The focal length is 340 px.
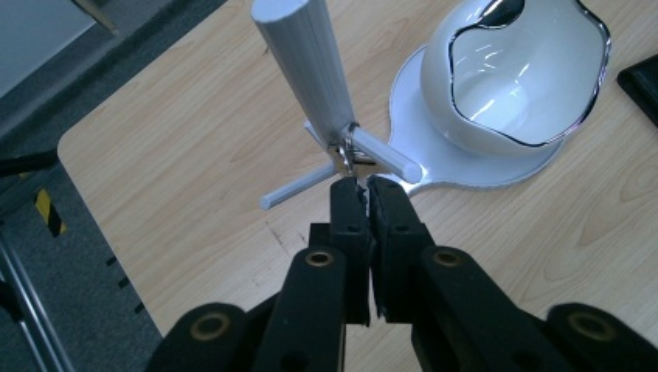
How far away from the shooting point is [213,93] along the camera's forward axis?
392 mm

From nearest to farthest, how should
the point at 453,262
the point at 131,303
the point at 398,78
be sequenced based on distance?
the point at 453,262 < the point at 398,78 < the point at 131,303

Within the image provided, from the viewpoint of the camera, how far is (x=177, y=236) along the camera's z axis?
0.354 m

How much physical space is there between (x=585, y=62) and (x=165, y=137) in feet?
1.354

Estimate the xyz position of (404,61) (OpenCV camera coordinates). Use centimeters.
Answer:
(8.1, -13.6, 36.5)

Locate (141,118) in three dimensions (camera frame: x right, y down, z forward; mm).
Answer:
(-223, -81, 399)

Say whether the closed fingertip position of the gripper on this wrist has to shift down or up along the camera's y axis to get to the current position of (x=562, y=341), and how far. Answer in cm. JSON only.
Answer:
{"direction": "down", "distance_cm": 1.7}

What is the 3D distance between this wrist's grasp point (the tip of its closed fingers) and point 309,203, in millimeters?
229

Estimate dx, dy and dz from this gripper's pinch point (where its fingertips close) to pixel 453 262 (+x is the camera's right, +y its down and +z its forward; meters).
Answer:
(0.017, 0.009, -0.043)

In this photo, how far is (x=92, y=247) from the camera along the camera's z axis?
1.041 meters

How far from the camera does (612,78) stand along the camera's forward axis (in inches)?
12.79

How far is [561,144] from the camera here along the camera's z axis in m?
0.303

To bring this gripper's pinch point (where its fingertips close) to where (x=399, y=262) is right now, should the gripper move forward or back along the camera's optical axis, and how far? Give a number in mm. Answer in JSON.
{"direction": "back", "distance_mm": 37}

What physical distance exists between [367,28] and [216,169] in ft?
0.762

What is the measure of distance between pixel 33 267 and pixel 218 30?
112.1cm

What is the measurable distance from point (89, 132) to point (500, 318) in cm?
48.3

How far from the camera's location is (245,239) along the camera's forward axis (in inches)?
13.44

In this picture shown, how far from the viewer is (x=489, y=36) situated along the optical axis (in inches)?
11.32

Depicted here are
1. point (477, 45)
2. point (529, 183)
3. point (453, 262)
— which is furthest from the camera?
point (529, 183)

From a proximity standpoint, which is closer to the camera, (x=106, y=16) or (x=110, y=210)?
(x=110, y=210)

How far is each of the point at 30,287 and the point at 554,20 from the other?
4.691ft

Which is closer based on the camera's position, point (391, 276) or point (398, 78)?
point (391, 276)

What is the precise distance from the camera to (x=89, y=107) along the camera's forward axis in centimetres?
117.1

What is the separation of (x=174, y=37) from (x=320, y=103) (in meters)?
1.297

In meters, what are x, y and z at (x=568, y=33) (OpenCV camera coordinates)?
(0.194, -0.124, 0.270)

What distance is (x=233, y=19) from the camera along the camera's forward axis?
16.37 inches

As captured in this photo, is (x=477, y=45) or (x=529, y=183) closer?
(x=477, y=45)
